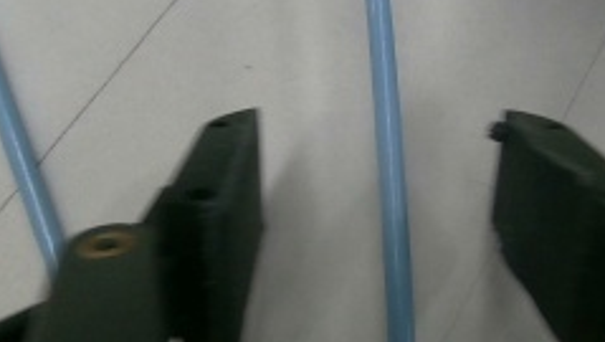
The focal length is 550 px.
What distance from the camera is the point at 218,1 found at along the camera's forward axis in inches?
5.31

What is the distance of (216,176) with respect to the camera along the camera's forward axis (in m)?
0.08

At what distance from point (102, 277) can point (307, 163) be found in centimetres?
6.1

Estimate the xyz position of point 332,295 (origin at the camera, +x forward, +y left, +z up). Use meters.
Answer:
(0.112, -0.006, -0.026)

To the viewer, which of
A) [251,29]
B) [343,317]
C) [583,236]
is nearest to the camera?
[583,236]

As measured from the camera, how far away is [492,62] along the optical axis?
0.423 ft

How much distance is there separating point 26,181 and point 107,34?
0.126ft

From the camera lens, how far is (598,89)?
0.414 feet

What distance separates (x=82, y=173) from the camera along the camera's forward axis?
12.1cm

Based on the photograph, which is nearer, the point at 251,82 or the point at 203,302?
the point at 203,302

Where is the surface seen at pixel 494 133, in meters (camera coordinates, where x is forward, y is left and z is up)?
(0.104, -0.037, 0.007)

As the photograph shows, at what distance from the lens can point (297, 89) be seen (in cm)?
12.7

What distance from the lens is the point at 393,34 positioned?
0.431 feet

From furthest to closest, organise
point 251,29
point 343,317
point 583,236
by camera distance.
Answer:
point 251,29 → point 343,317 → point 583,236

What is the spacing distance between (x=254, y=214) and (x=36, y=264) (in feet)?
0.17

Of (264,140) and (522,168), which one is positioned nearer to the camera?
(522,168)

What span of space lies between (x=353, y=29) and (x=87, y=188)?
70 millimetres

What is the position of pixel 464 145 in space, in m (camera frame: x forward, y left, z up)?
(0.122, -0.037, 0.006)

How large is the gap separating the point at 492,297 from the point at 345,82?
0.190ft

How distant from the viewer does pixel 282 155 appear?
12.2 cm

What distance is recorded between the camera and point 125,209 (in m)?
0.12

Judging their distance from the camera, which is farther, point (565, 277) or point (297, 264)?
point (297, 264)
